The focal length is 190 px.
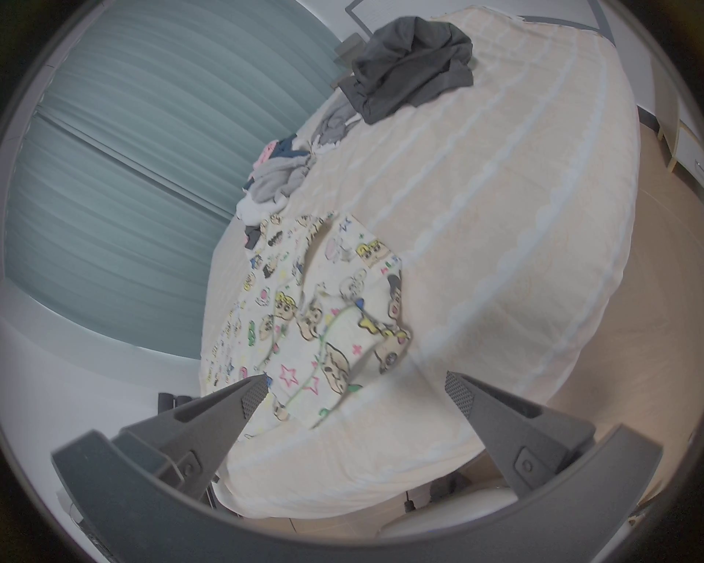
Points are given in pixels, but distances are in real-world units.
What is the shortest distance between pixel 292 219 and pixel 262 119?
1.31 meters

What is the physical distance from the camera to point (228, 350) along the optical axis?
0.41 metres

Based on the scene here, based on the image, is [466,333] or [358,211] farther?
[358,211]

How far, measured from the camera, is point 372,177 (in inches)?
11.02

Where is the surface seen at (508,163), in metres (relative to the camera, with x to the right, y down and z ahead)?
(0.163, -0.123, 0.142)

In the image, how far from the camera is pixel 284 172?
1.548 feet

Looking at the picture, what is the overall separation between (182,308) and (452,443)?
2131 mm

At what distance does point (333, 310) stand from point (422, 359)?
86mm

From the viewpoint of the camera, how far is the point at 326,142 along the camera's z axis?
18.19 inches

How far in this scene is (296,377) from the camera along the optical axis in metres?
0.19

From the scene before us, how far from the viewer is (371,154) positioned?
0.31 metres

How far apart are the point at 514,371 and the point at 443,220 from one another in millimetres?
148

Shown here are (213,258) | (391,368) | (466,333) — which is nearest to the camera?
(466,333)

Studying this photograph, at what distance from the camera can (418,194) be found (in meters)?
0.21

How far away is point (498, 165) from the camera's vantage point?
0.15m

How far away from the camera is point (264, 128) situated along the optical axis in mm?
1076

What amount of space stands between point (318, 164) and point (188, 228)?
1364 mm

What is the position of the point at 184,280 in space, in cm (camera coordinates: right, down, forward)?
(-145.9, -0.8, 133.1)

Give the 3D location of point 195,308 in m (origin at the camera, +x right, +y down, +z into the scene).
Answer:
(-1.498, 0.255, 1.502)

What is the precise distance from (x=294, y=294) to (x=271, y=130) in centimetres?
149.0

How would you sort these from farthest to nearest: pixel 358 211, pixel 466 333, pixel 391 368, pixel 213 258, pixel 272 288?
pixel 213 258
pixel 272 288
pixel 358 211
pixel 391 368
pixel 466 333

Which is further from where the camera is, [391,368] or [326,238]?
[326,238]
